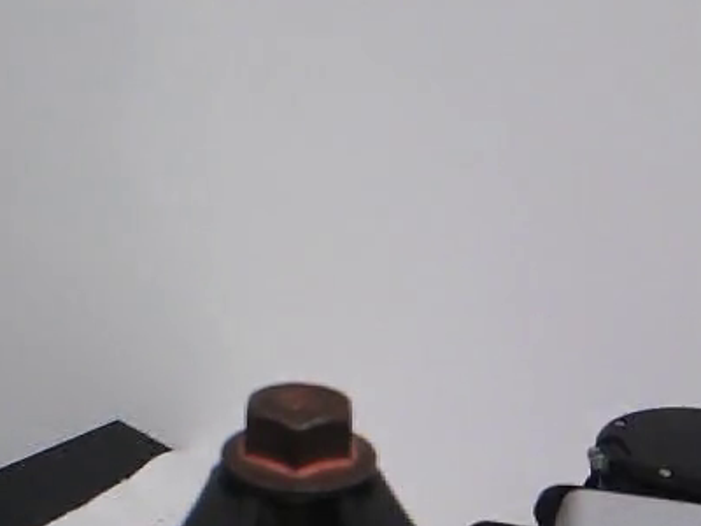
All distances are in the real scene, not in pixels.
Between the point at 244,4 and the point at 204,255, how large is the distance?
8.84 inches

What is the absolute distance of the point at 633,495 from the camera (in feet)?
0.76

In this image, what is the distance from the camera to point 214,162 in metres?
0.77

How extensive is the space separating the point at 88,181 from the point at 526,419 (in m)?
0.46

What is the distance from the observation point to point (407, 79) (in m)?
0.69

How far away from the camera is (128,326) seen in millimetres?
843

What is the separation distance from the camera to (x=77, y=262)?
84.9 centimetres

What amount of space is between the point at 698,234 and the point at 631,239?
43mm

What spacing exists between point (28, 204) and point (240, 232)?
24.3 centimetres

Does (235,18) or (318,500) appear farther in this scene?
(235,18)

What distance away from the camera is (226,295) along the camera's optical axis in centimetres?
79.4

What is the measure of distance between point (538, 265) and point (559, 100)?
125 millimetres

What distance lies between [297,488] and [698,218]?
58.6 centimetres

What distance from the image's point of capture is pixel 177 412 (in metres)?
0.84

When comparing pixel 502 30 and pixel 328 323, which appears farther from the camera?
pixel 328 323

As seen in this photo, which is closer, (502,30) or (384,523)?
(384,523)

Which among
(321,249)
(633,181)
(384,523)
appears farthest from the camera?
(321,249)

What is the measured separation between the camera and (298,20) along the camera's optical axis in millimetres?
712

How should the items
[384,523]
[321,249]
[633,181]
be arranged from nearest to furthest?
[384,523]
[633,181]
[321,249]

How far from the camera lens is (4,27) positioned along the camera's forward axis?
827mm

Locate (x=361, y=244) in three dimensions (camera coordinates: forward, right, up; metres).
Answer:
(0.732, 0.009, 0.015)

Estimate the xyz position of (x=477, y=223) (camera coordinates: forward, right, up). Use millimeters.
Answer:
(691, 99, 31)

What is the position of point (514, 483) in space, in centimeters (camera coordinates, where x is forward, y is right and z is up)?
(73.3, 13.5, -18.3)
